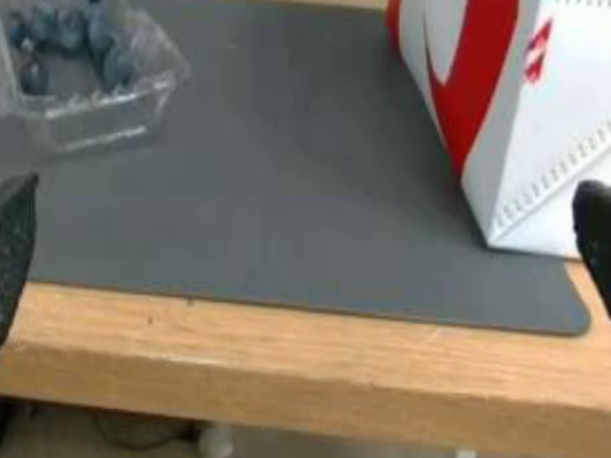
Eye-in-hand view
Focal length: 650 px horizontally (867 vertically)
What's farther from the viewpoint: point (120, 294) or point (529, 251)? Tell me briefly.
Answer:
Looks like point (529, 251).
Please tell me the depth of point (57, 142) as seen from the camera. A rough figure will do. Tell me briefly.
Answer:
It's about 346 millimeters away.
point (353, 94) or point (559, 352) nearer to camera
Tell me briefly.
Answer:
Point (559, 352) is in front.
